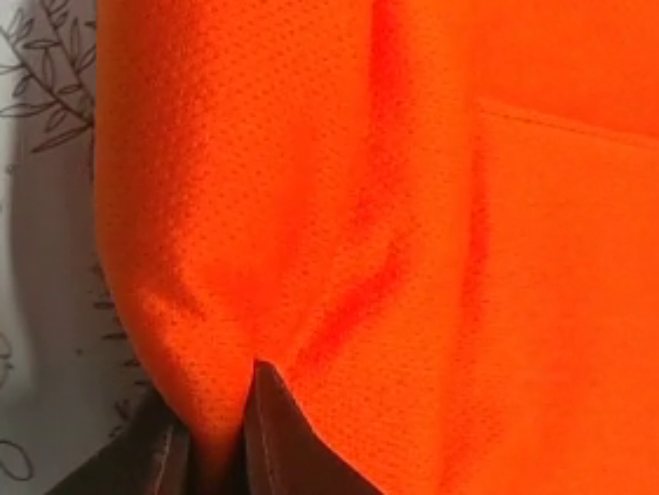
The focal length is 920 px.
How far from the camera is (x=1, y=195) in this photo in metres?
0.14

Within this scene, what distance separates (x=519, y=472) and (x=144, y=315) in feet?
0.30

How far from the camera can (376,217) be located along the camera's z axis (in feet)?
0.51

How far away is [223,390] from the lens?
0.12 meters

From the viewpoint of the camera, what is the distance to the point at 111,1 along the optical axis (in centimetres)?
12.6

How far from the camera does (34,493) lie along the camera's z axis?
0.15m

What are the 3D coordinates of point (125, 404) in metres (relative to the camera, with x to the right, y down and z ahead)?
(-0.035, 0.027, 0.154)

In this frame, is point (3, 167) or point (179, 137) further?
point (3, 167)

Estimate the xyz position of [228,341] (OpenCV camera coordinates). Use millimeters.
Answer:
(-14, 12, 122)

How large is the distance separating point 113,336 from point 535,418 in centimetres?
8.3

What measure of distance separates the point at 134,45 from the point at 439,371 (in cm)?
7.8

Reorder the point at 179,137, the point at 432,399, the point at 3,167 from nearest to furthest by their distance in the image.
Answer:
the point at 179,137 → the point at 3,167 → the point at 432,399

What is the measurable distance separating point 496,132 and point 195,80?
0.247ft

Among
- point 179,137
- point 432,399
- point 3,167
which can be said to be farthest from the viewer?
point 432,399

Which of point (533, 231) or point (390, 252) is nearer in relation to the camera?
point (390, 252)

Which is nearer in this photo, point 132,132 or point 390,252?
point 132,132

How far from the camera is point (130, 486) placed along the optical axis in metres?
0.09

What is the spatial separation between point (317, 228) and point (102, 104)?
37mm

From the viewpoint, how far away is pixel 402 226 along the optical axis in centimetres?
15.7

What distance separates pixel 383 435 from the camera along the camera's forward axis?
156 millimetres

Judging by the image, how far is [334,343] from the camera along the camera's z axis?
0.15m

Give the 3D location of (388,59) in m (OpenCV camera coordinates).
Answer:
(0.009, -0.031, 0.154)

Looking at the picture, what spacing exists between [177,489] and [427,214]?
0.08m
